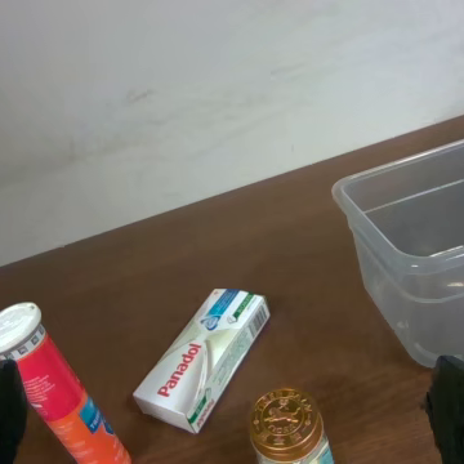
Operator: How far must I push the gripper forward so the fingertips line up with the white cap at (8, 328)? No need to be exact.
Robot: Approximately 9 centimeters.
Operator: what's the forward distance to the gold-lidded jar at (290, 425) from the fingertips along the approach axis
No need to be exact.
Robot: Approximately 7 centimeters.
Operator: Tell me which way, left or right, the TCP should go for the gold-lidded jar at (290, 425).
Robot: Right for the gold-lidded jar at (290, 425).
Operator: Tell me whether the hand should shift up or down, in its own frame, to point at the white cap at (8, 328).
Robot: For pointing at the white cap at (8, 328), the required vertical shift in the gripper frame is down.
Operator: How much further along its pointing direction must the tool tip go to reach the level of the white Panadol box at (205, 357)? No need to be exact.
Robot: 16 centimeters from the fingertips.
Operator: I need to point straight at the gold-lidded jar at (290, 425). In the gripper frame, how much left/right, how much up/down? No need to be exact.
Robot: It's 3 centimeters right and 11 centimeters down in the gripper's frame.
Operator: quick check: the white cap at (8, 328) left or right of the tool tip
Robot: Left!
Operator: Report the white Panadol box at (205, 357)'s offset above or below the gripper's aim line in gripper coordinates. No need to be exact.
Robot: You'd move 14 centimeters down.
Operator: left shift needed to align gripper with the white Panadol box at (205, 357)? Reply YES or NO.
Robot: YES.
